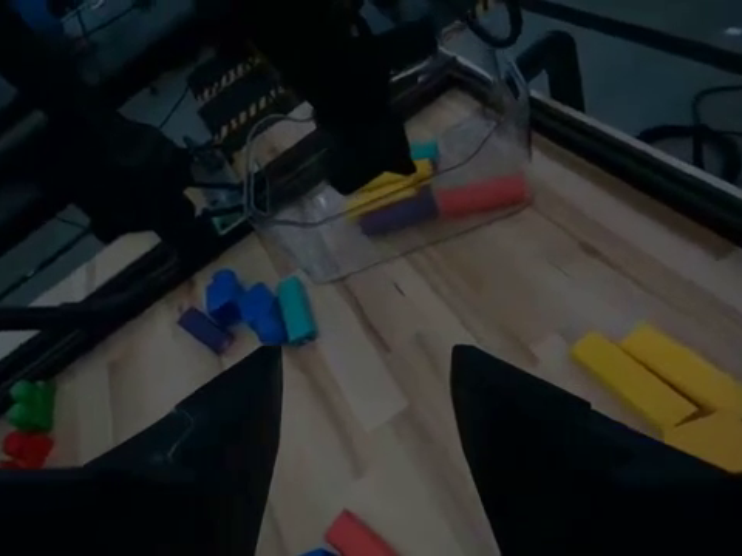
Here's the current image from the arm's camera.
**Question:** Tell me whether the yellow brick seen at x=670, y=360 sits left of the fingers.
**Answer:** no

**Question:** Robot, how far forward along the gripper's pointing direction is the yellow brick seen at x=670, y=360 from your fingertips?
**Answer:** about 7.0 in

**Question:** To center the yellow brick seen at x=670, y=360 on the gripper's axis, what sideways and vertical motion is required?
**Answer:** right by 8.1 in, down by 4.0 in

